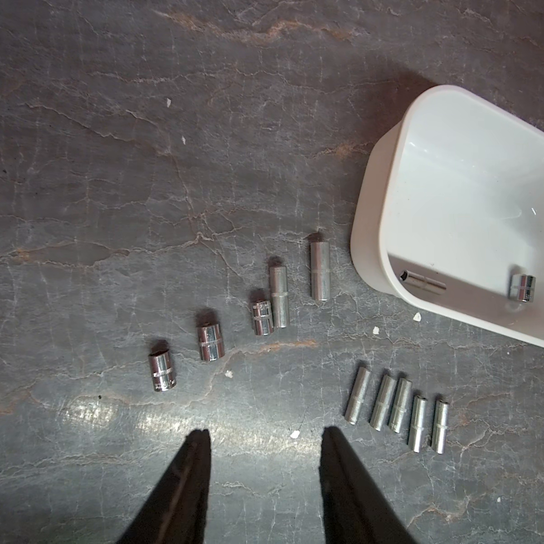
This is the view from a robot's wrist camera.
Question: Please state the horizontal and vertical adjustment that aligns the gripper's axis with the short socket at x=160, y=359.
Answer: left by 7.7cm and down by 7.0cm

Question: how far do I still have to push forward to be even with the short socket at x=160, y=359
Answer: 11.2cm

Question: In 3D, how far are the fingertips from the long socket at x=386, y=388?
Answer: 22.7cm

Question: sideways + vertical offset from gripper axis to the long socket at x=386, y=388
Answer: right by 11.4cm and down by 13.2cm

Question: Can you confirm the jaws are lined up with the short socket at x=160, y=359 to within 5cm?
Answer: no

